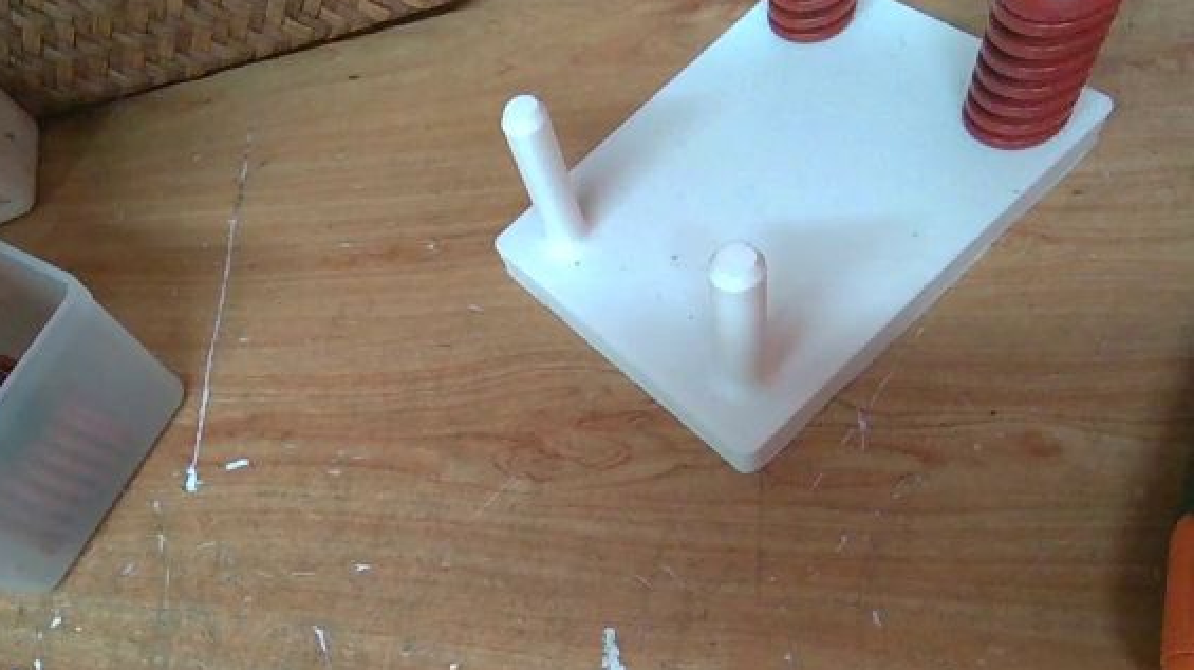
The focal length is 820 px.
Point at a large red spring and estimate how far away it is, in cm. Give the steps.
Location: (1040, 43)
Opposite edges: (992, 15), (1094, 61)
Size in the image = √((1094 − 992)² + (61 − 15)²) = 112 px
Real size ≈ 3.1 cm
Depth = focal length × real size ÷ size in the image = 820 × 3.1 ÷ 112 = 22.7 cm
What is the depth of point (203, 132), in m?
0.382
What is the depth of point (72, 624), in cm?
29.5
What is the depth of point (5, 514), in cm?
26.6
